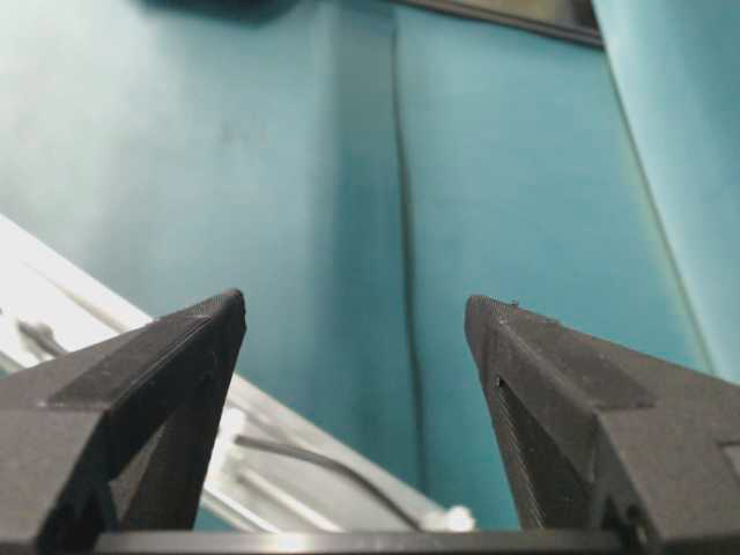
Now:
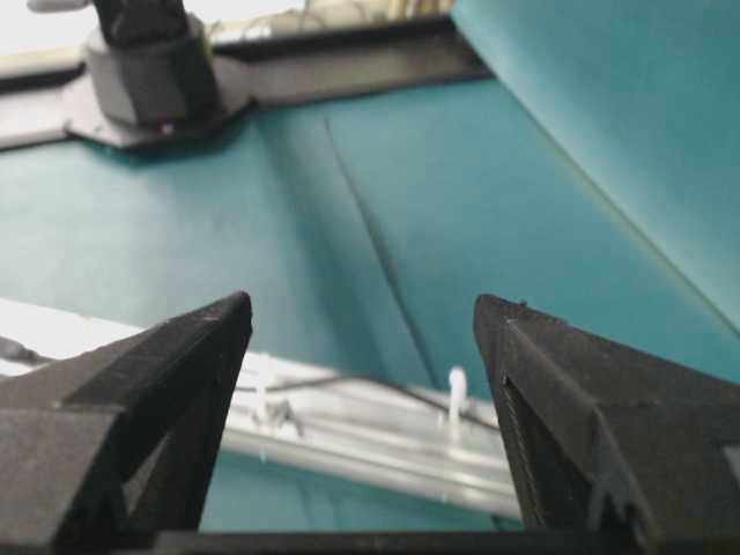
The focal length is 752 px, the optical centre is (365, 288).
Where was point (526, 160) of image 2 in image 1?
[605, 180]
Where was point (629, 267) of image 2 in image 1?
hidden
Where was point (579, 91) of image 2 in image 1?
[700, 127]
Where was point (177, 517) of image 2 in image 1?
on the gripper
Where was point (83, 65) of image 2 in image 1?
out of view
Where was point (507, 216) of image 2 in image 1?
[562, 252]
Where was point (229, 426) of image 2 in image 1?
hidden
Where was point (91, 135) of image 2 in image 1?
out of view
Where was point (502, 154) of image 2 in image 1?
[581, 161]
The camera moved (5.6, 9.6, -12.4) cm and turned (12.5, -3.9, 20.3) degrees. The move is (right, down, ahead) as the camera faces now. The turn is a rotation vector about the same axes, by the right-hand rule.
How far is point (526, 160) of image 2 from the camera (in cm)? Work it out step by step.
Same point in image 1: (605, 180)
Lens distortion: small
Without the rotation = (605, 180) rotated by (-12.5, 3.9, -20.3) degrees = (632, 255)
Shift in x = 632 - 526 = 106 px
Pixels from centre = 632 - 365 = 267 px
Depth = (focal length * move right - pixels from centre * move ahead) / shift = (752 * 5.6 - 267 * (-12.4)) / 106 = (4211.2 - (-3310.8)) / 106 = 7522 / 106 = 71.0 cm
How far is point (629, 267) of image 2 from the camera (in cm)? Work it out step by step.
Same point in image 1: hidden, so can't triangulate
Estimated depth ≈ 59.3 cm
